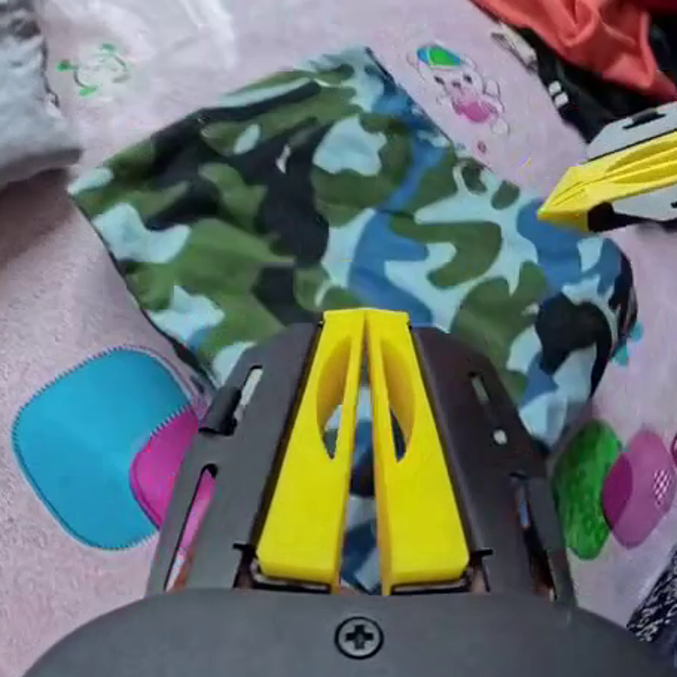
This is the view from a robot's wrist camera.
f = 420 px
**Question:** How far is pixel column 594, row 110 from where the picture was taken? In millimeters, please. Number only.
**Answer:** 466

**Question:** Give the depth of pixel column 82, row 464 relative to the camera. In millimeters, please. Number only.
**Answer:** 265

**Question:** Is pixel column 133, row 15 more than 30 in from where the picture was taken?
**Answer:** No

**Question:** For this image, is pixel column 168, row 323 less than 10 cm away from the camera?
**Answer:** No

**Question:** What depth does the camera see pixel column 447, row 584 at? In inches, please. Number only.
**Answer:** 2.5

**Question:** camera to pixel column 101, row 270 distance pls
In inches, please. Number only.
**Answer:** 11.5

